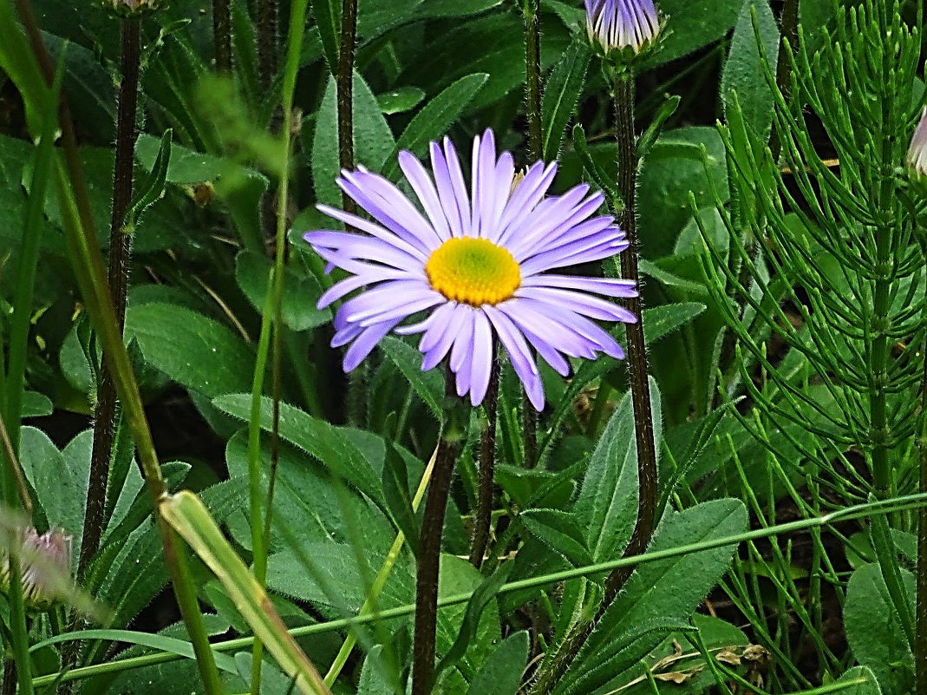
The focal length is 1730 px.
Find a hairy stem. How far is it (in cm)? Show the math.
Pixel: (114, 289)
Endpoints: (81, 572), (133, 19)
Span in pixels = sqrt((133 - 81)^2 + (572 - 19)^2) = 555 px
Real span ≈ 8.8 cm
Distance = focal length * real span / span in pixels = 1730 * 8.8 / 555 = 27.4 cm
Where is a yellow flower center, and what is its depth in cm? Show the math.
Pixel: (473, 271)
Endpoints: (426, 264), (520, 279)
Span in pixels = sqrt((520 - 426)^2 + (279 - 264)^2) = 95 px
Real span ≈ 1.2 cm
Distance = focal length * real span / span in pixels = 1730 * 1.2 / 95 = 21.9 cm
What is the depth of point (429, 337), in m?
0.202
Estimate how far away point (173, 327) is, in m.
0.374
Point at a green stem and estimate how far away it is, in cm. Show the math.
Pixel: (882, 400)
Endpoints: (885, 103), (911, 649)
Span in pixels = sqrt((911 - 885)^2 + (649 - 103)^2) = 547 px
Real span ≈ 9.0 cm
Distance = focal length * real span / span in pixels = 1730 * 9.0 / 547 = 28.5 cm
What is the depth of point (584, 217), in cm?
22.8
